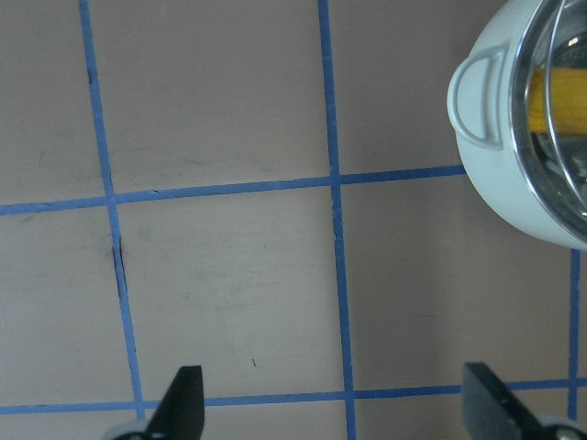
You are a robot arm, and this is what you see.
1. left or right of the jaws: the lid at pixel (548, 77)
right
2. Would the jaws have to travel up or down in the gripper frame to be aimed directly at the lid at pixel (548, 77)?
up
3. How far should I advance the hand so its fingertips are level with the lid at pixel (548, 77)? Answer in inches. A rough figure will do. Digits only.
7
